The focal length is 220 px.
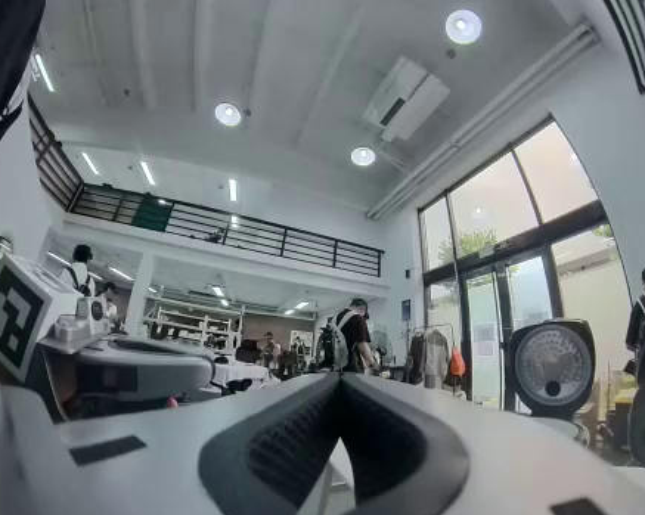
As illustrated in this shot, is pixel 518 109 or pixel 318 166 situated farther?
pixel 318 166

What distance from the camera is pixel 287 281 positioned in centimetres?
465.1

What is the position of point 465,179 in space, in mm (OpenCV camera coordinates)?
(2867, -1625, 3841)

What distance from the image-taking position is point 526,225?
8.248 feet

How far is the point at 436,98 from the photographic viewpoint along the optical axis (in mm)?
3067

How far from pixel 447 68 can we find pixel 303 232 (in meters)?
4.35

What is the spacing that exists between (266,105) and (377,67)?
2392 mm

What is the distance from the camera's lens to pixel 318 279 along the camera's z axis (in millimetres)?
4872

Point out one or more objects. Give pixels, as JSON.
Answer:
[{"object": "lid", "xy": [551, 366]}]

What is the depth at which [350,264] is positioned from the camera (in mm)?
5420

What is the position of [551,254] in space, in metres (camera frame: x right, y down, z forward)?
(3.062, -0.070, 2.103)

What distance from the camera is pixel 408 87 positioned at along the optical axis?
302.3cm

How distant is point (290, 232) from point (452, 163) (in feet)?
12.62

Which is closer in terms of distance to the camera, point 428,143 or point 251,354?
point 251,354

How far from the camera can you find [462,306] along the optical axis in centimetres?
338.4

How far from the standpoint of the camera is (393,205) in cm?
544.4

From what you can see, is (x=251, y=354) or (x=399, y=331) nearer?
(x=251, y=354)

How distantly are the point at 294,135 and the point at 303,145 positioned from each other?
0.33 meters
